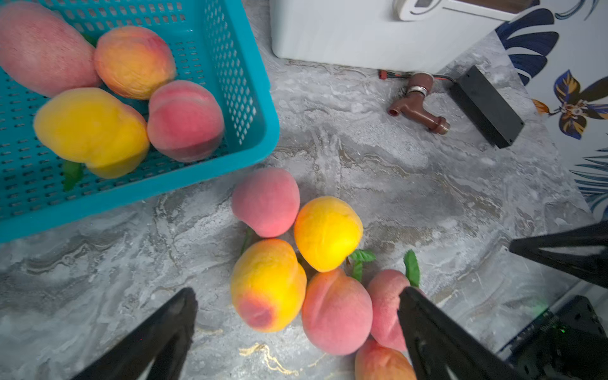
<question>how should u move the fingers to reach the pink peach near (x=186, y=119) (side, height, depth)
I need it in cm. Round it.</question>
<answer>left: 11 centimetres, up: 4 centimetres and forward: 14 centimetres</answer>
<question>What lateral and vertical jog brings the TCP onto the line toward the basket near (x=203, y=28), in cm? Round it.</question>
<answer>left: 13 centimetres and up: 13 centimetres</answer>
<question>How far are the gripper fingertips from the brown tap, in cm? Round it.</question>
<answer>approximately 35 centimetres</answer>
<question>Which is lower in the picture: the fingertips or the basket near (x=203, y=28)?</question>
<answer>the fingertips</answer>
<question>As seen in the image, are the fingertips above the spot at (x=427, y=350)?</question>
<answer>yes</answer>
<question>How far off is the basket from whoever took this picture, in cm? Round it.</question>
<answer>approximately 29 centimetres</answer>
